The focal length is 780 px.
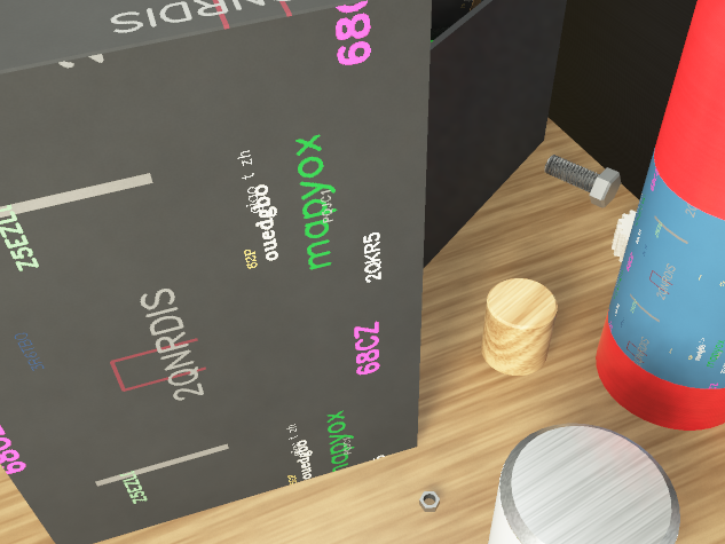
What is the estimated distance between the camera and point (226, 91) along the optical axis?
0.258 m

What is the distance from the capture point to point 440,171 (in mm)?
510

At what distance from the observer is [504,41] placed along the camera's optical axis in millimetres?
510

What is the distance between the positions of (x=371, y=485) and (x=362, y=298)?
0.138 m

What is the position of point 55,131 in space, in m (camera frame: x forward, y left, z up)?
(0.248, 0.098, 0.045)

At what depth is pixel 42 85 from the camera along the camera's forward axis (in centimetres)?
23.6

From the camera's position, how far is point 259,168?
0.930 feet

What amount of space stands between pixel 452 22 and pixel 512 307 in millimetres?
192

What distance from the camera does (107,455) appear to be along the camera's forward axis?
0.367 metres

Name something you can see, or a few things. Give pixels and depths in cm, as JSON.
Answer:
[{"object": "bolt", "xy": [585, 180], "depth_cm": 59.1}, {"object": "cylinder", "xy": [518, 326], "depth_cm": 45.4}, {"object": "can", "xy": [576, 530], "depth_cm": 28.6}]

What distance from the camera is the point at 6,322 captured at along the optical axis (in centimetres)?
29.4

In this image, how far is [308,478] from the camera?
1.437 feet

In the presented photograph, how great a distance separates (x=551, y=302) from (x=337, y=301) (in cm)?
17.1

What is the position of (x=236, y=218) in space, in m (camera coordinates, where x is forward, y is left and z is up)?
(0.295, 0.048, 0.020)

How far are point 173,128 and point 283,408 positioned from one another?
17.2 cm
